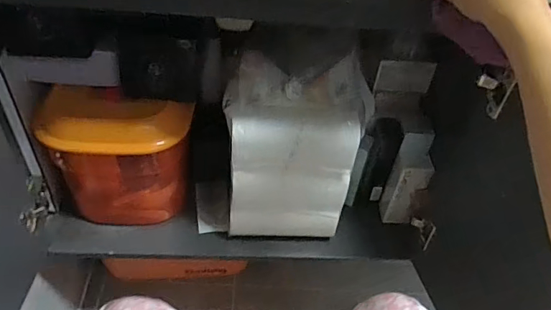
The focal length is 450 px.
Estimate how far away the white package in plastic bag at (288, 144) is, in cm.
71.4
